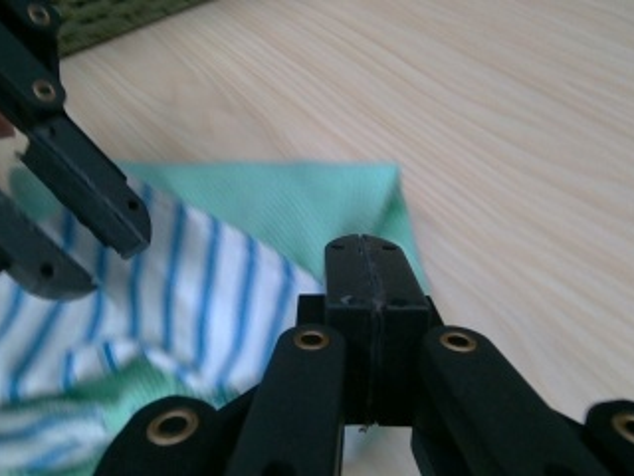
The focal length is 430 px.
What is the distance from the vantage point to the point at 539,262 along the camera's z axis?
184mm

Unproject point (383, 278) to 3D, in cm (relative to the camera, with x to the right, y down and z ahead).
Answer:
(1.2, 0.7, 7.8)

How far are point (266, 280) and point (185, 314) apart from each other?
3.5 centimetres

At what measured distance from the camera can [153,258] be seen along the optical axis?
0.613ft

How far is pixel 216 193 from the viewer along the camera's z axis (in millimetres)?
207

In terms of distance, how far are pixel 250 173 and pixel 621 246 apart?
0.170 m

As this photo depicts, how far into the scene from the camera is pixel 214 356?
0.531 feet

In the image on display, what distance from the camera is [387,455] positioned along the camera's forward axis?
14.1 cm

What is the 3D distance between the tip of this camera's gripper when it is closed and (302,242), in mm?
78

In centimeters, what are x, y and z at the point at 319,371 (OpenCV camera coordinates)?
(0.0, 1.9, 6.0)

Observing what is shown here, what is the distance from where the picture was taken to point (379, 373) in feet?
0.239

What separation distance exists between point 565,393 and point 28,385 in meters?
0.192

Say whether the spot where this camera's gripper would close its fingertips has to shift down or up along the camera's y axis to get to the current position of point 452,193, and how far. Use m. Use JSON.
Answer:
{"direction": "up", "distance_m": 0.028}

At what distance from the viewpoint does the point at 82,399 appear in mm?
154

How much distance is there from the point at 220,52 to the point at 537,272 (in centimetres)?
23.2

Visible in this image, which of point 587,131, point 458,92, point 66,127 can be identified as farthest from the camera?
point 458,92

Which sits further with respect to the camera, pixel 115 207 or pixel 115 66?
pixel 115 66

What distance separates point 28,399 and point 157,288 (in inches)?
2.29

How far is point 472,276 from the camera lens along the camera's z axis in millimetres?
181

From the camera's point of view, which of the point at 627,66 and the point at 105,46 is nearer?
the point at 627,66

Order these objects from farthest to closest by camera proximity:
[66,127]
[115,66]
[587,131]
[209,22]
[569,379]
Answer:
[209,22] → [115,66] → [587,131] → [569,379] → [66,127]

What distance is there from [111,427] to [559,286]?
179mm

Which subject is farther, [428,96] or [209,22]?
[209,22]

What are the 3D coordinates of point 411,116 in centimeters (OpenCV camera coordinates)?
(5.2, -6.8, 24.0)

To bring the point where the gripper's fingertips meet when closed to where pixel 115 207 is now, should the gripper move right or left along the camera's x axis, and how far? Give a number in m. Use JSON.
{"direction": "left", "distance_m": 0.068}

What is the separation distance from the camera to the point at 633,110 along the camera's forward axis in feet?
0.780

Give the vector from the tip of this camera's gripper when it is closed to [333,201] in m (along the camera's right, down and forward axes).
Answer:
(-0.001, -0.023, 0.084)
